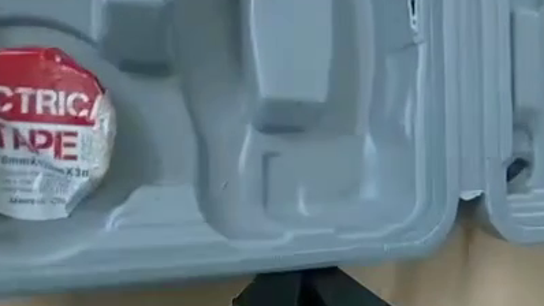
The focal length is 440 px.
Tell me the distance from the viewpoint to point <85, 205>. 8.6 cm, roughly.
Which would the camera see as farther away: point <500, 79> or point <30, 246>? Point <500, 79>.
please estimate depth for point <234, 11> It's roughly 10.5 cm from the lens.
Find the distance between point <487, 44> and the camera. Looks like 10.6 cm.
